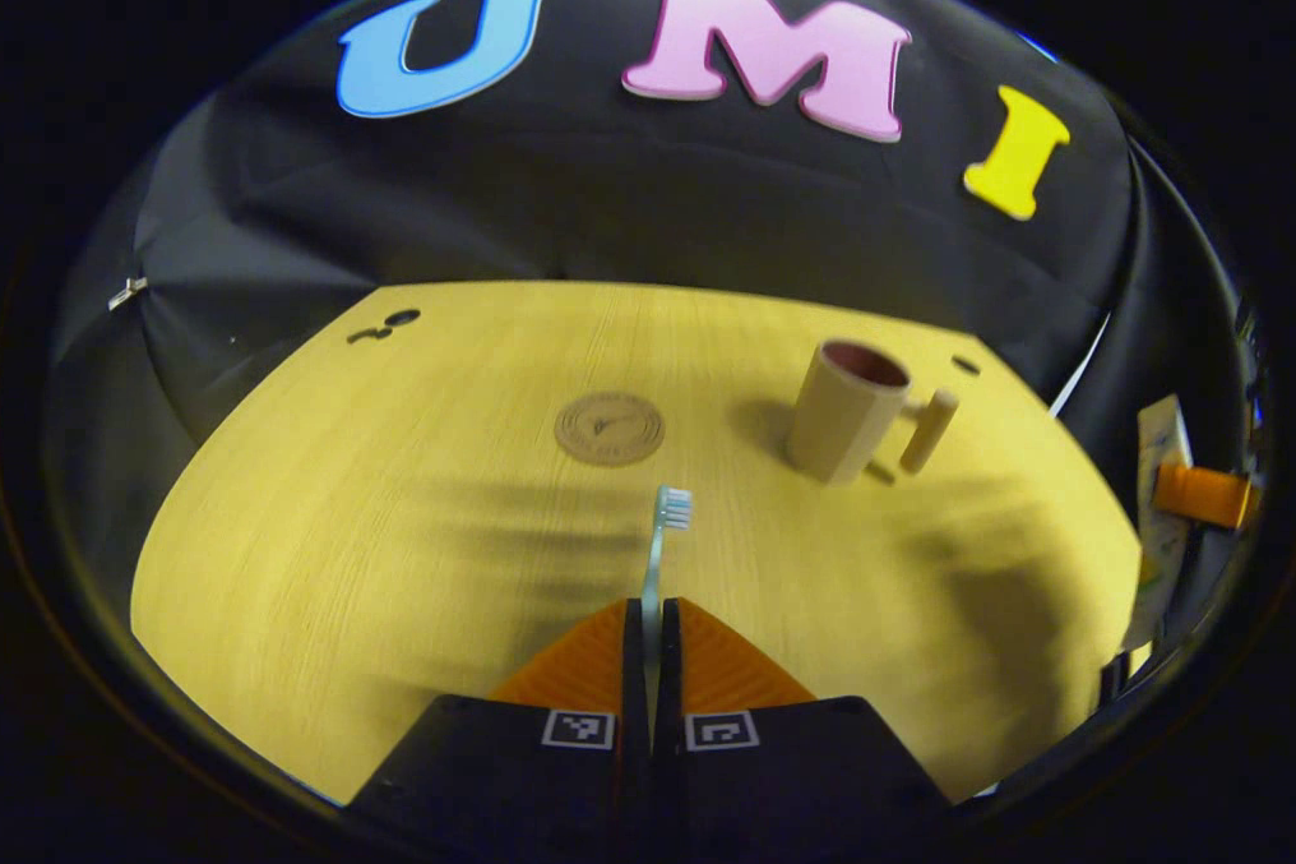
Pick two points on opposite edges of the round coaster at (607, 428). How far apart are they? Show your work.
True span ~ 9.5 cm
Edge pixels: (554, 428), (665, 428)
Span in pixels = 665 - 554 = 111 px
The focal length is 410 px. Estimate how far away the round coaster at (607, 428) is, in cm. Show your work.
Distance = focal length * true span / span in pixels = 410 * 9.5 / 111 = 35.1 cm
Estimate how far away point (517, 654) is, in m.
0.183
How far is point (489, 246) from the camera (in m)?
0.507
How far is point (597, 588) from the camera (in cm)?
22.4
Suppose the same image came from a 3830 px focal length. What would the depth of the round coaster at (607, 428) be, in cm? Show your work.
Distance = focal length * true span / span in pixels = 3830 * 9.5 / 111 = 327.8 cm
